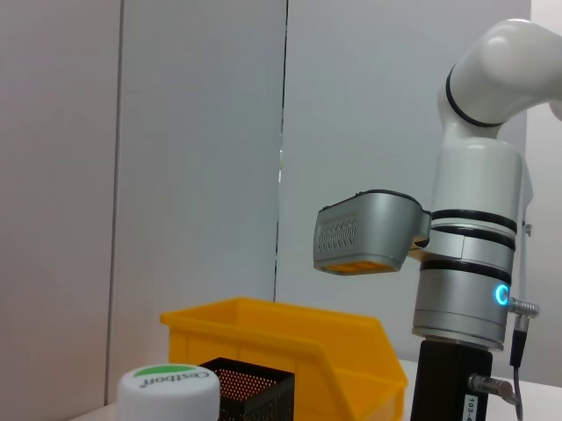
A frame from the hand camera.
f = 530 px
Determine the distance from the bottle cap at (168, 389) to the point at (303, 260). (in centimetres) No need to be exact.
81
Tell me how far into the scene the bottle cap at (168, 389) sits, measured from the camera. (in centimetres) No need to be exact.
16
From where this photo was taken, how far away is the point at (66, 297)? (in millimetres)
565
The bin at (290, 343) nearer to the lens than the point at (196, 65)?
Yes
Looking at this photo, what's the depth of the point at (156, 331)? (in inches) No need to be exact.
27
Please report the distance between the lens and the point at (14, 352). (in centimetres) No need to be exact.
52
